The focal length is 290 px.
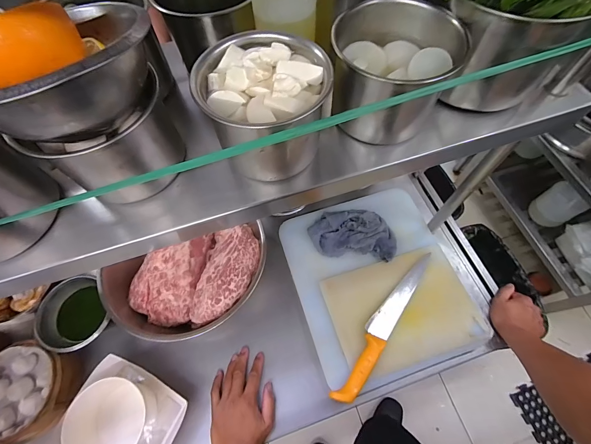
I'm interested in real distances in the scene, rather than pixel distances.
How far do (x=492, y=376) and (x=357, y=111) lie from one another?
156.2 cm

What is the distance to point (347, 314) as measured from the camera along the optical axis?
618mm

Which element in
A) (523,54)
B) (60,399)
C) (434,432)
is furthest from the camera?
(434,432)

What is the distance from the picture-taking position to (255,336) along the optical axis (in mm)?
640

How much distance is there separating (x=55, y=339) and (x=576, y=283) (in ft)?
6.037

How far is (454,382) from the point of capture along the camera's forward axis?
4.330ft

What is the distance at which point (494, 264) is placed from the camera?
110.8 centimetres

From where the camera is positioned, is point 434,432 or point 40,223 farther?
point 434,432

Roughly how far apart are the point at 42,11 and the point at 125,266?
52.1 centimetres

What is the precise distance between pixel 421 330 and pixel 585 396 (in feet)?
0.843

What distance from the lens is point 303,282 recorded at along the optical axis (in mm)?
650

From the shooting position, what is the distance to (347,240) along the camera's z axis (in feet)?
2.167

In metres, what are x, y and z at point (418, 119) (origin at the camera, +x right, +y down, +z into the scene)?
(0.138, -0.114, 0.327)

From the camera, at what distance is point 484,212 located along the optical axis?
1766 mm

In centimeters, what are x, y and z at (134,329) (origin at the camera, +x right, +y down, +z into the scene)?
(-30.0, 20.0, 54.6)

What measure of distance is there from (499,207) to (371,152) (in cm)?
169.4

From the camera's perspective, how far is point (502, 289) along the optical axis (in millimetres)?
662

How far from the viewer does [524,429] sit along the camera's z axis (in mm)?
1242

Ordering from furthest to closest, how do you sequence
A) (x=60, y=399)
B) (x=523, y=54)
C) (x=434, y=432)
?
(x=434, y=432), (x=60, y=399), (x=523, y=54)

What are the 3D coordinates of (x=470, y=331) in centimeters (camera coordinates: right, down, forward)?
(35.3, 22.1, 59.2)

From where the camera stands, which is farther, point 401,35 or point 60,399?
point 60,399

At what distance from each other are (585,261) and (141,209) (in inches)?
65.37

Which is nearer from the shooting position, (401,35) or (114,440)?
(401,35)
